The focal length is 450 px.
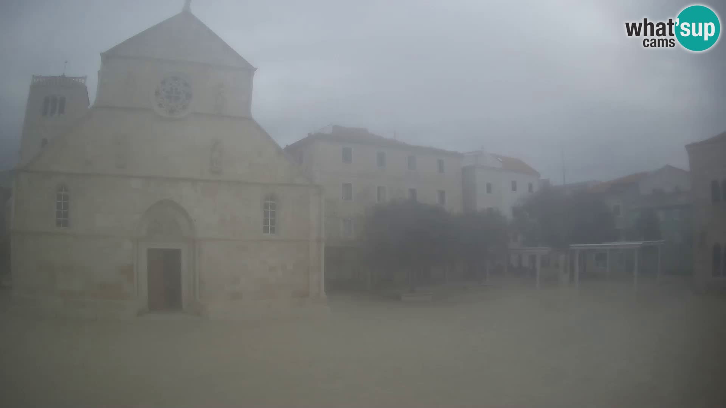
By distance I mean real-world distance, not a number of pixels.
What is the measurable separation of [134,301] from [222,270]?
3.25 meters

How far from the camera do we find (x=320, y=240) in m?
19.8

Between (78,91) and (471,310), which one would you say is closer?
(78,91)

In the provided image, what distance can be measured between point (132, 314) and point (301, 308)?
6.29 meters

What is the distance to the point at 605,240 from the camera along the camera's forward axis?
102ft

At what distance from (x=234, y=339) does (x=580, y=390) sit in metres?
9.59

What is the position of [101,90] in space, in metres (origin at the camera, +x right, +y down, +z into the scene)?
(-9.97, -4.33, 17.06)

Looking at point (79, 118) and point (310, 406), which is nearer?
point (310, 406)

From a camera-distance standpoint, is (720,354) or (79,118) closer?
(720,354)

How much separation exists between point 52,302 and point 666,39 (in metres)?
20.7

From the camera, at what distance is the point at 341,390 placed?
9016mm

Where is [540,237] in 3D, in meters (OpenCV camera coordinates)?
(13.57, 2.58, 34.16)

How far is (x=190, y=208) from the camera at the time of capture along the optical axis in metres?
17.6

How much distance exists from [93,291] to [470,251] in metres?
19.8

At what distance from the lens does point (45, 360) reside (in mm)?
10547

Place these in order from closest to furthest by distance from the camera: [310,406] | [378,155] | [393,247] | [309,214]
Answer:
[310,406] → [309,214] → [393,247] → [378,155]

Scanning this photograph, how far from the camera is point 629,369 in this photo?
34.5 ft

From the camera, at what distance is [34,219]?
15.5 metres

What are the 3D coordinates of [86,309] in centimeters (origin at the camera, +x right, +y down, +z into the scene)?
(-958, 366, 1548)

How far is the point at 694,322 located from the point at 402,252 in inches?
538

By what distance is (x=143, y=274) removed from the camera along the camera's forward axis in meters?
16.9

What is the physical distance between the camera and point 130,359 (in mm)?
11109

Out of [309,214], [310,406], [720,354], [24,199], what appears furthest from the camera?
[309,214]
